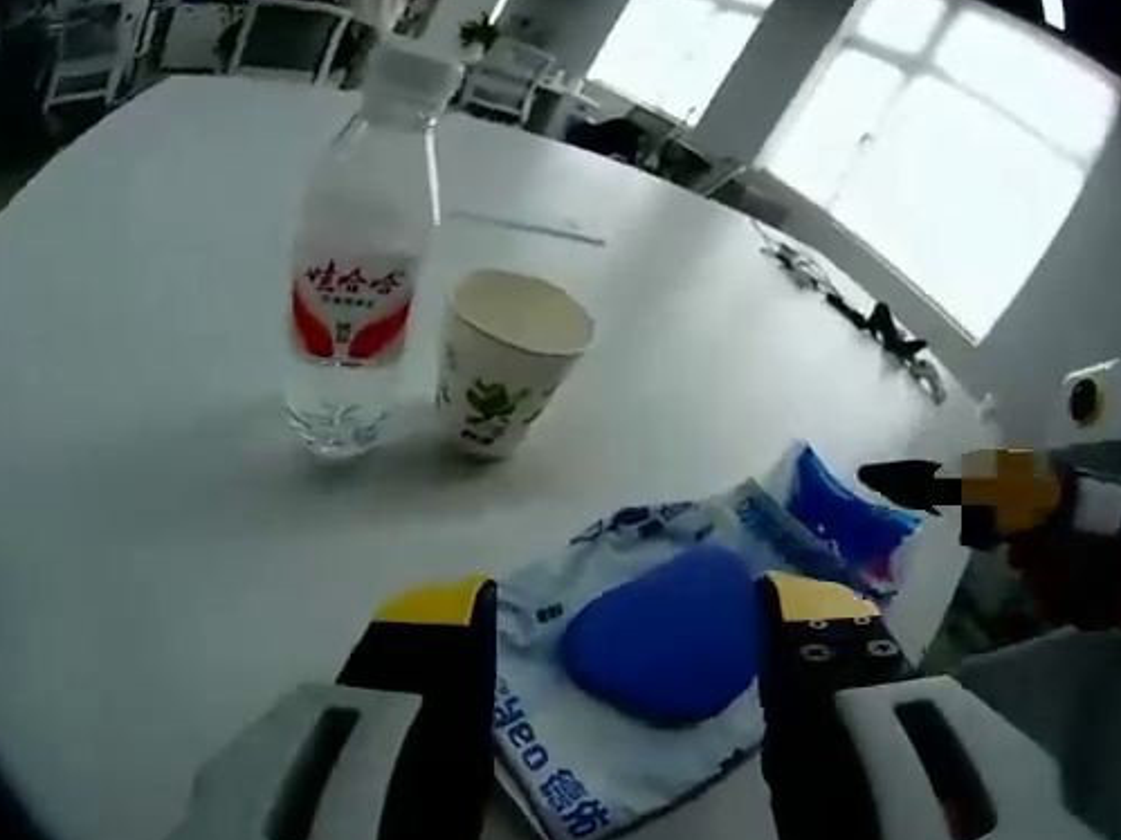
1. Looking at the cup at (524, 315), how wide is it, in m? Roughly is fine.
approximately 0.06 m
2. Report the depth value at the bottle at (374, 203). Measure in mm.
approximately 132 mm
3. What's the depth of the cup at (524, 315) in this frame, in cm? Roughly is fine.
approximately 23 cm
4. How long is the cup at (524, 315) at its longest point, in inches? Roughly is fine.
approximately 4 in
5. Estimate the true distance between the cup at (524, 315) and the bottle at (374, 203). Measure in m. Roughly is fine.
approximately 0.10 m
